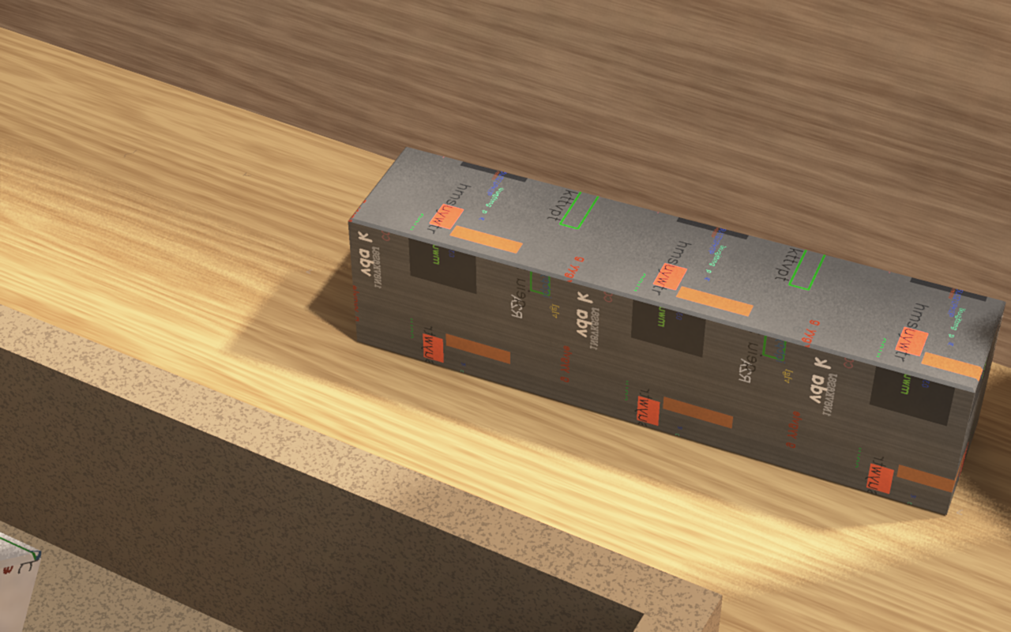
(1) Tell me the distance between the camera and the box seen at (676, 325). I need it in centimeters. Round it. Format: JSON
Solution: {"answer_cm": 51}
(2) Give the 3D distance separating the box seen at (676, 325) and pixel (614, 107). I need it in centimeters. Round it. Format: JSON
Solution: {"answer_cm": 21}
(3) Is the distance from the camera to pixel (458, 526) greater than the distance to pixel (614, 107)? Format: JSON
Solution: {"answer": false}
